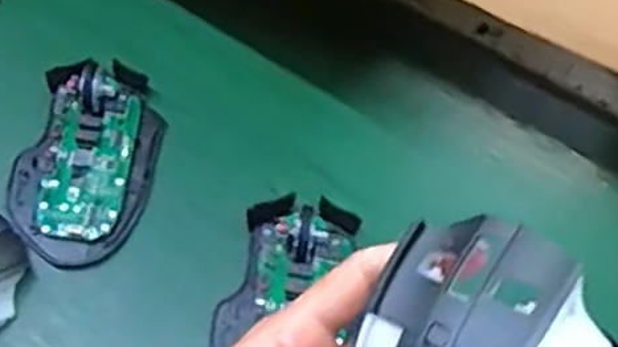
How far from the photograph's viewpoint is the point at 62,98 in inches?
18.26

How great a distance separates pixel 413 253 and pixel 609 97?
254mm

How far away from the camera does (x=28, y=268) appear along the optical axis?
0.426 m

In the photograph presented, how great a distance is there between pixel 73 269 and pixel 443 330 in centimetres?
22.2

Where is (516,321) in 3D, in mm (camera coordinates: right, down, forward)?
(62, 45, 276)

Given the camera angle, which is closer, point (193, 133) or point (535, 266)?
point (535, 266)

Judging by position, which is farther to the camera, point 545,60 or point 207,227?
point 545,60

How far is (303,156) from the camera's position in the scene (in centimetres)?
45.1

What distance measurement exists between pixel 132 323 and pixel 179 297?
0.087ft

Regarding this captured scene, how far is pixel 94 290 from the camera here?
430 millimetres

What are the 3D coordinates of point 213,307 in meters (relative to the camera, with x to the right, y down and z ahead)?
(-0.047, 0.067, 0.427)

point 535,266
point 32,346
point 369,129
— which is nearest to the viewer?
point 535,266

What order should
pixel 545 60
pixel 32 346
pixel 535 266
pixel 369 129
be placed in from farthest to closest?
1. pixel 545 60
2. pixel 369 129
3. pixel 32 346
4. pixel 535 266

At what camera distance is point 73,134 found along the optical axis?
45.6cm

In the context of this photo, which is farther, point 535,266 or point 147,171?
point 147,171

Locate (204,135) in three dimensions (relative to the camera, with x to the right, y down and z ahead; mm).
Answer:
(-56, -20, 463)

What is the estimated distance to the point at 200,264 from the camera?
1.424 ft

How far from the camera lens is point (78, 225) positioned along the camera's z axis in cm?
43.7

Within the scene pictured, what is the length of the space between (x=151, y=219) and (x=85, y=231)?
3.5 cm

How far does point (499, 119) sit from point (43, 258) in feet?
0.846

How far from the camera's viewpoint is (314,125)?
0.455 meters

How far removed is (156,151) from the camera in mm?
465

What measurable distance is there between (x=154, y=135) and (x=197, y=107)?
29mm
